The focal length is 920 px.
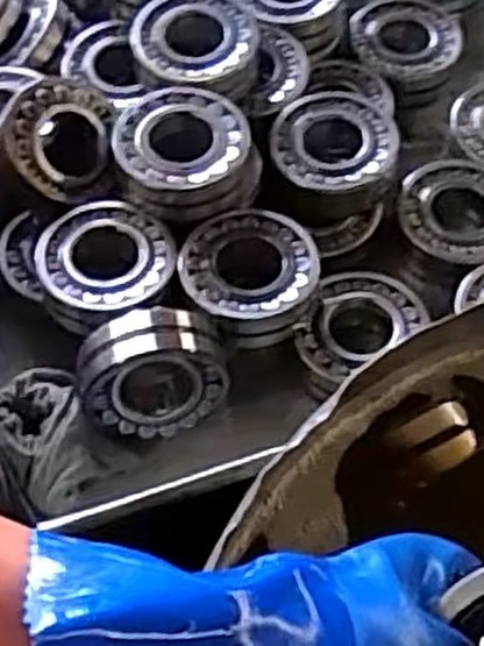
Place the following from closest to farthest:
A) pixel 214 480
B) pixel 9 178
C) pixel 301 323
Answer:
pixel 214 480 → pixel 301 323 → pixel 9 178

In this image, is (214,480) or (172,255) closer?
(214,480)

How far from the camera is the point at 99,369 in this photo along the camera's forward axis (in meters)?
0.65

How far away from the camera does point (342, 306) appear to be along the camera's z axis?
28.85 inches

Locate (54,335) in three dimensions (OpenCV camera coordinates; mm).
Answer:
(-166, 11, 811)

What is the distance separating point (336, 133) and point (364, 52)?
0.395ft

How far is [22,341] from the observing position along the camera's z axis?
31.60 inches

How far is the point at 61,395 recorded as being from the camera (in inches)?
26.46

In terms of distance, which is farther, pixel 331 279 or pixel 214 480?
pixel 331 279

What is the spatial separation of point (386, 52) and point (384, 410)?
418 millimetres

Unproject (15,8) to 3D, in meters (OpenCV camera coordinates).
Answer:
(-0.204, -0.283, 0.822)

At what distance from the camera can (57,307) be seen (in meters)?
0.69

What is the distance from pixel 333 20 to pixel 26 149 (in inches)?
11.83

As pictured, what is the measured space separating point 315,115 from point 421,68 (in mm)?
132

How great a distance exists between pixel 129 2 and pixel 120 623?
62.0 centimetres

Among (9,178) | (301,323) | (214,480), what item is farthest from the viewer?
(9,178)

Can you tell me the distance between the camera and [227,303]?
68.7 centimetres

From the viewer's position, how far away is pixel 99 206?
28.45 inches

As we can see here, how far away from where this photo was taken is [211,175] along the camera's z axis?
69.5cm

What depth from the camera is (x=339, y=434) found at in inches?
21.01

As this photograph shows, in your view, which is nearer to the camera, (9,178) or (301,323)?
(301,323)

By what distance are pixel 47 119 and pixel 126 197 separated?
0.09 meters

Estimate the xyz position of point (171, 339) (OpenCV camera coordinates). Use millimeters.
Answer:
(-50, 11, 652)
